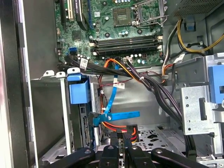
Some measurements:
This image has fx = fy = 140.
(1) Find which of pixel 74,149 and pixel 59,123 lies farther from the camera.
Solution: pixel 59,123
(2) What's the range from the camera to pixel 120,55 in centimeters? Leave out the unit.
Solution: 31.5
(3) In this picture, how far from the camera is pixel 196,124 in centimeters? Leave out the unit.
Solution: 17.3
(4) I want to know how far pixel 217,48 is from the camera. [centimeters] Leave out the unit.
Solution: 28.2
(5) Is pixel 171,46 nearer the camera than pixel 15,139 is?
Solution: no
